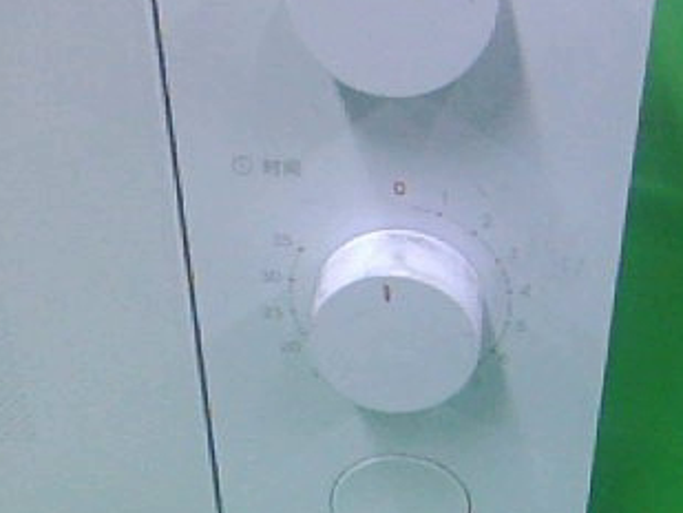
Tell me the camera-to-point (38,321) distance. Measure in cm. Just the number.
25.3

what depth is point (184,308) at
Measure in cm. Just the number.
24.6

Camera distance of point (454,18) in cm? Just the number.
19.0

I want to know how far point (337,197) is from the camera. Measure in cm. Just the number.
22.7

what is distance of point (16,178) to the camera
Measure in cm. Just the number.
23.3

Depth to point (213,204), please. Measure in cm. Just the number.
23.1

